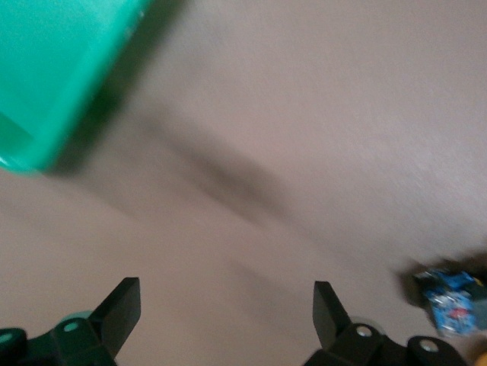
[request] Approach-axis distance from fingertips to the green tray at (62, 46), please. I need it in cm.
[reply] 5 centimeters
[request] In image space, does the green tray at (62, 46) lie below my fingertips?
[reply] No
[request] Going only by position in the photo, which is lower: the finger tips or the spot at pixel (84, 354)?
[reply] The spot at pixel (84, 354)
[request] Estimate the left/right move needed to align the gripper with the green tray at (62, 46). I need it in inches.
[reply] Left: 5 inches
